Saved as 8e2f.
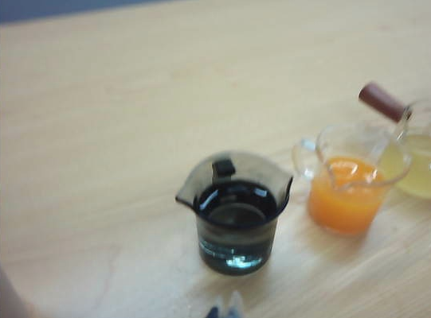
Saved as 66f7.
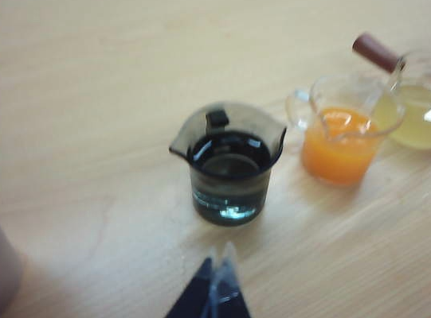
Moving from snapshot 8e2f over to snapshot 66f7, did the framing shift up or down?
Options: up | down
down
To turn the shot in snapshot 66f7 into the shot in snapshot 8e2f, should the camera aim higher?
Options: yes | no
yes
